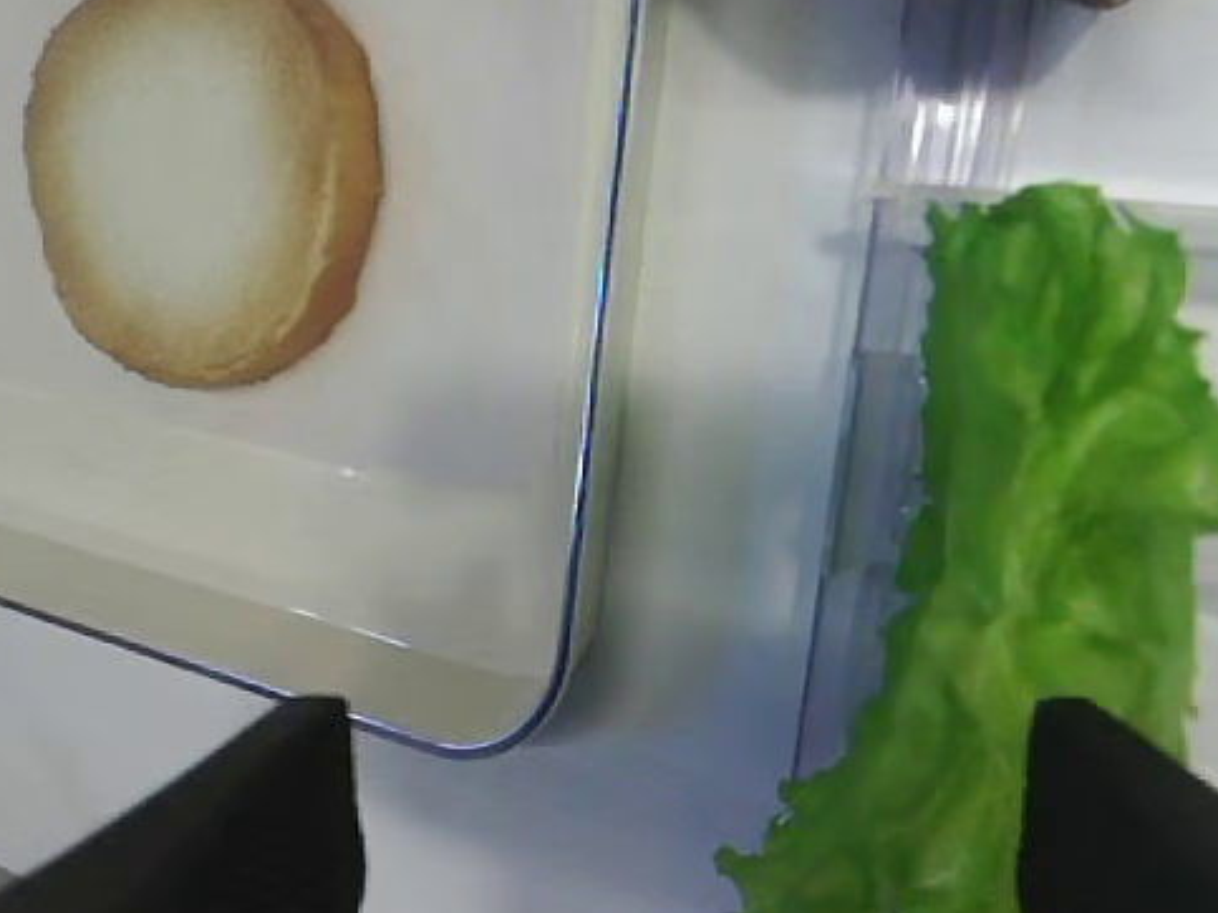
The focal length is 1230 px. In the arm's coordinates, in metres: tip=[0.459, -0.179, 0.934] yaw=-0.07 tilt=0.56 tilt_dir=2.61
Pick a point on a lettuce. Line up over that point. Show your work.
Lettuce: pixel (1057, 596)
Spot straight below the gripper: (1008, 568)
Error right in the image: about 0.024 m
Error up in the image: about 0.011 m, ignoring height (the point only appears below the landing spot because of the viewpoint)
Image right, in the arm's axes = (cos(yaw), sin(yaw)) = (cos(-0.07), sin(-0.07)) = (0.998, -0.070)
Image up, in the arm's axes = (-sin(yaw), cos(yaw)) = (0.070, 0.998)
Move = error right * image right + error up * image up = 0.024 * (0.998, -0.070) + 0.011 * (0.070, 0.998) = (0.025, 0.009) m
Target = tip + move = (0.459, -0.179) + (0.025, 0.009) = (0.484, -0.170) m
Length of the move = sqrt(0.025^2 + 0.009^2) = 0.027 m
Lined up to begin with (within 0.02 m)? 0.027 >= 0.02, so no
